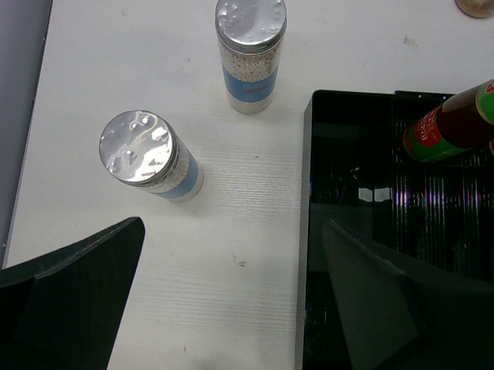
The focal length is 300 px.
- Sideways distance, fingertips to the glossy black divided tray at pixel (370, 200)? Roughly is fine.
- Right 16 cm
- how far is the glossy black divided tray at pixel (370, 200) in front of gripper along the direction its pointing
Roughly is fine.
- ~14 cm
